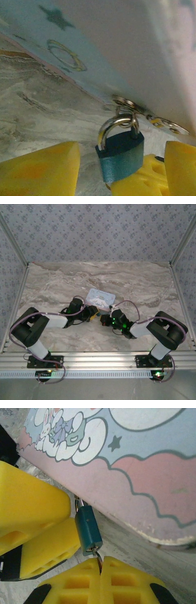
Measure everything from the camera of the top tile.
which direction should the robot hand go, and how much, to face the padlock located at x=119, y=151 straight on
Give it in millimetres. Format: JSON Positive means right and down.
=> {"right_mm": -1, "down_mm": 4}
